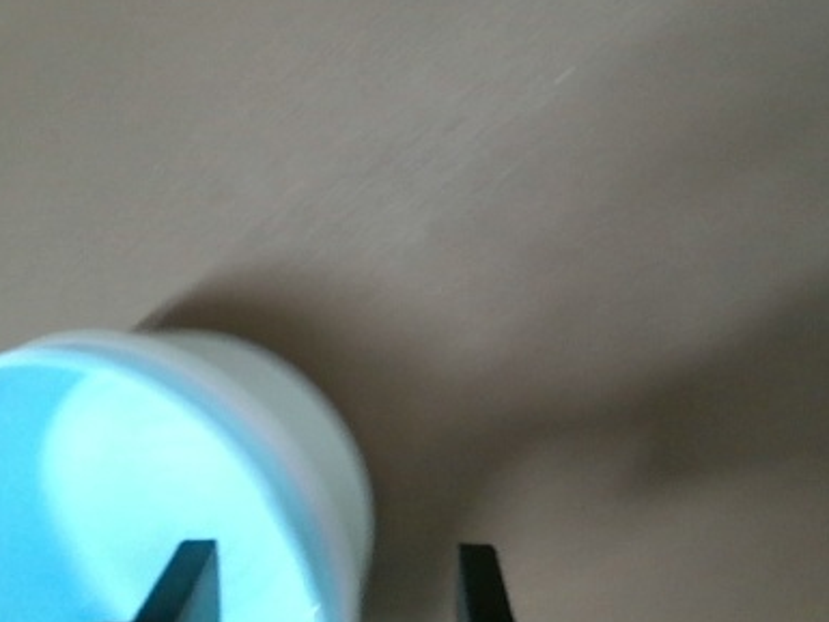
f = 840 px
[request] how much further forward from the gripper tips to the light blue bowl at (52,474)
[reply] Roughly 68mm.
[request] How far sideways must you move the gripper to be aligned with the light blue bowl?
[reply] 84mm left.
